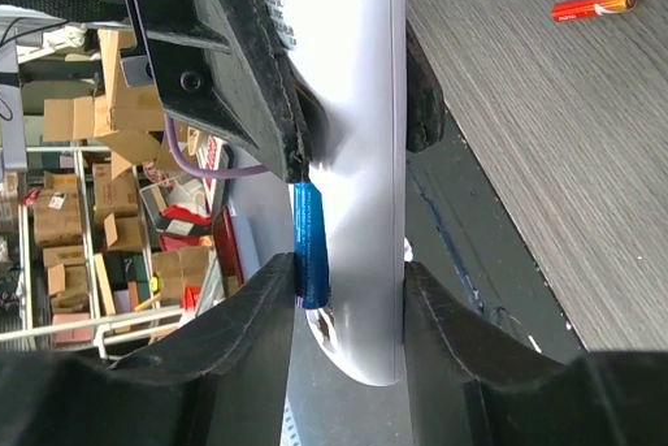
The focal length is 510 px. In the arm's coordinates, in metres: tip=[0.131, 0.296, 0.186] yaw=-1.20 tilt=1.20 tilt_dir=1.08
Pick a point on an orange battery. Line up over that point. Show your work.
Orange battery: pixel (620, 1)
Spot straight below the gripper: (666, 227)
Error right in the picture: about -0.021 m
Error up in the picture: about 0.106 m
Picture right, in the arm's axes = (cos(yaw), sin(yaw)) = (cos(-1.20), sin(-1.20)) = (0.362, -0.932)
Picture up, in the arm's axes = (-sin(yaw), cos(yaw)) = (0.932, 0.362)
Move = error right * picture right + error up * picture up = -0.021 * (0.362, -0.932) + 0.106 * (0.932, 0.362) = (0.091, 0.058) m
New position = tip + move = (0.131, 0.296) + (0.091, 0.058) = (0.222, 0.354) m
Length of the move = sqrt(0.091^2 + 0.058^2) = 0.108 m
Already lined up (within 0.02 m)? 0.108 >= 0.02, so no
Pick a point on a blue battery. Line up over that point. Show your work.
Blue battery: pixel (308, 213)
Spot straight below the gripper: (666, 227)
Error right in the picture: about 0.015 m, after correcting for the viewing angle (in raw pixels, the point is left of the landing spot)
Error up in the picture: about 0.018 m
Picture right, in the arm's axes = (cos(yaw), sin(yaw)) = (cos(-1.20), sin(-1.20)) = (0.362, -0.932)
Picture up, in the arm's axes = (-sin(yaw), cos(yaw)) = (0.932, 0.362)
Move = error right * picture right + error up * picture up = 0.015 * (0.362, -0.932) + 0.018 * (0.932, 0.362) = (0.022, -0.007) m
New position = tip + move = (0.131, 0.296) + (0.022, -0.007) = (0.153, 0.289) m
Length of the move = sqrt(0.022^2 + (-0.007)^2) = 0.023 m
Already lined up (within 0.02 m)? 0.023 >= 0.02, so no
